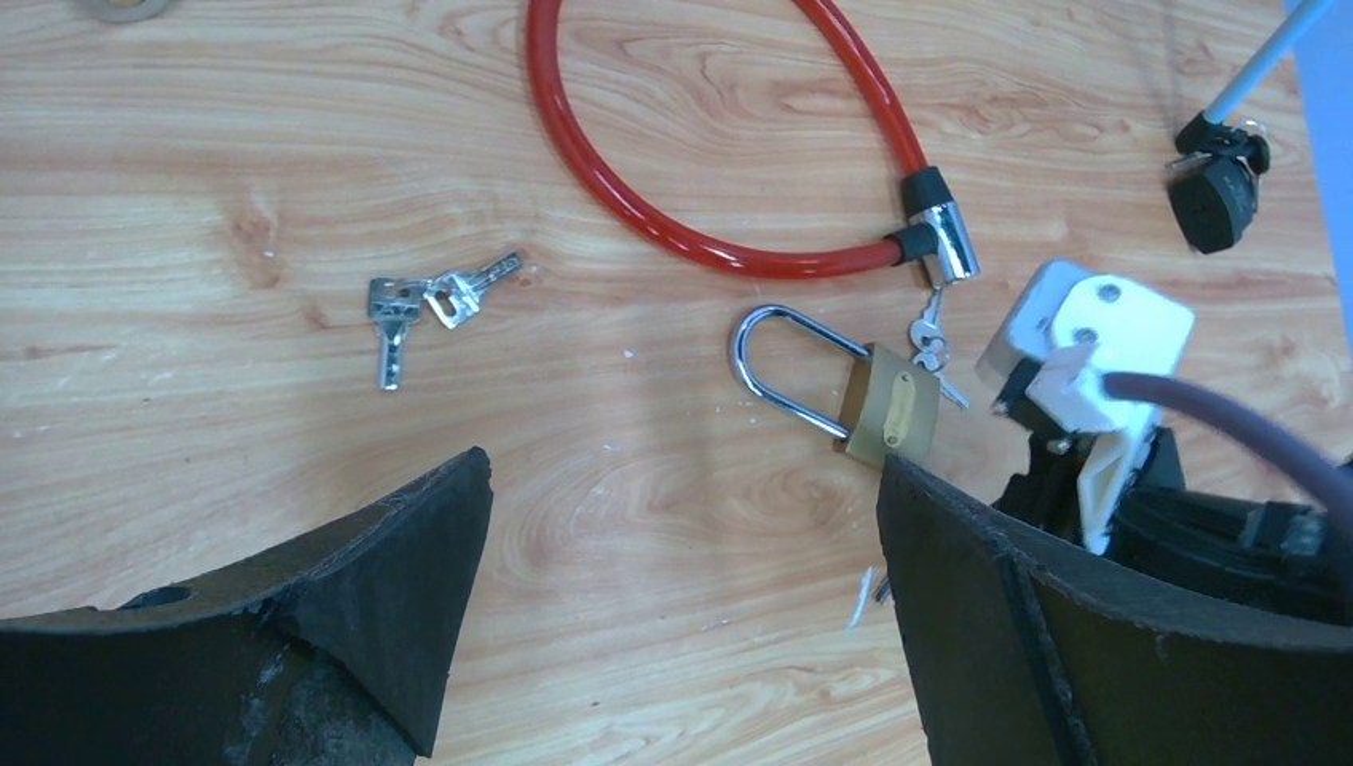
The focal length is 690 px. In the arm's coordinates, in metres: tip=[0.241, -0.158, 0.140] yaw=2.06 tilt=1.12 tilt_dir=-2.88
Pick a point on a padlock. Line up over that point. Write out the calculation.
Padlock: at (894, 412)
Where the gripper would land: (539, 488)
Error right in the image ~ 0.163 m
Error up in the image ~ 0.040 m
Image right, in the arm's axes = (cos(yaw), sin(yaw)) = (cos(2.06), sin(2.06)) = (-0.470, 0.883)
Image up, in the arm's axes = (-sin(yaw), cos(yaw)) = (-0.883, -0.470)
Move = error right * image right + error up * image up = 0.163 * (-0.470, 0.883) + 0.040 * (-0.883, -0.470) = (-0.112, 0.125) m
Goal = tip + move = (0.241, -0.158) + (-0.112, 0.125) = (0.129, -0.033) m
Length of the move = sqrt((-0.112)**2 + 0.125**2) = 0.168 m
Already lined up (within 0.02 m)? 0.168 >= 0.02, so no
